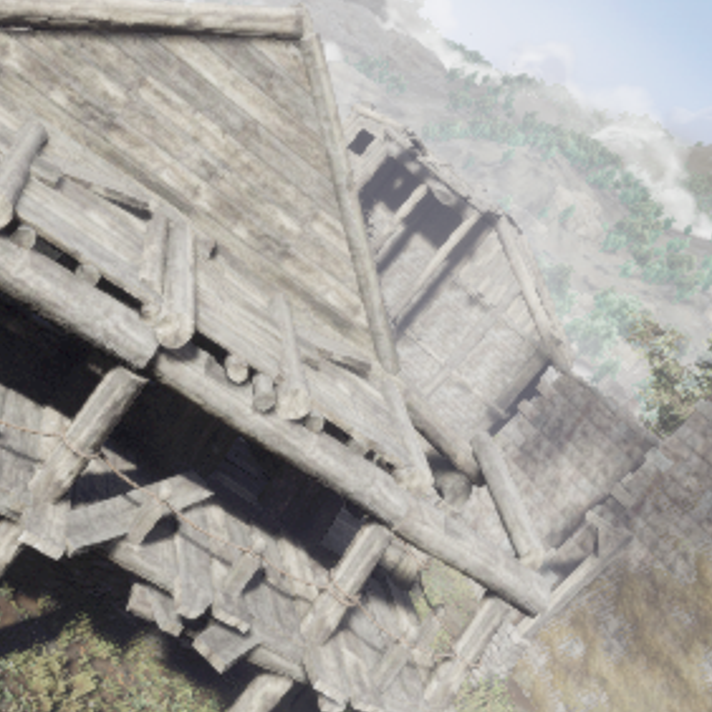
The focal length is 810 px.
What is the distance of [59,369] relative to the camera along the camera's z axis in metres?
10.6

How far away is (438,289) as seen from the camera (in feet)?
110

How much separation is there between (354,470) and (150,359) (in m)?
3.08

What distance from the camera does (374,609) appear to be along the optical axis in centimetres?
1334

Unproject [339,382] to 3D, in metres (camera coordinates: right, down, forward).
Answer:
(-0.30, 0.32, 11.27)

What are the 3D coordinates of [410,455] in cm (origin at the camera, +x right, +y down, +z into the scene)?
(65, 129, 1118)

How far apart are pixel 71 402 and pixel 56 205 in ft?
9.99

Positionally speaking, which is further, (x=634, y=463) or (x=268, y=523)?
(x=634, y=463)

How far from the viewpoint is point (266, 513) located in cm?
1271

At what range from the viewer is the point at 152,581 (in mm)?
9820

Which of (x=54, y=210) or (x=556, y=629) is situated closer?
(x=54, y=210)

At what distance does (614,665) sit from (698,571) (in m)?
2.96

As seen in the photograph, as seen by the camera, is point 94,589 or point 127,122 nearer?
point 127,122

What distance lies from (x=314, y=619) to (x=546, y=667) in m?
12.7

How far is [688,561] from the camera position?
2070cm

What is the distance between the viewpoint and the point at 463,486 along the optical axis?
14.3 metres

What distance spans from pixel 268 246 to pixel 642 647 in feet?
48.0

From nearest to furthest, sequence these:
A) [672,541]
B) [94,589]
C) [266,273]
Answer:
[266,273] → [94,589] → [672,541]

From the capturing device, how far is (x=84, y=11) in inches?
364

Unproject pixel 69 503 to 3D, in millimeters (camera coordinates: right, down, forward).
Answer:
(-3347, 1682, 9110)

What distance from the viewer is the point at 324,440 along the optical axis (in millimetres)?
10210

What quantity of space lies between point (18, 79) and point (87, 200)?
1.95 metres

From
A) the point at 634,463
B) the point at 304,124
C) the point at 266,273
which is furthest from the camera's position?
the point at 634,463
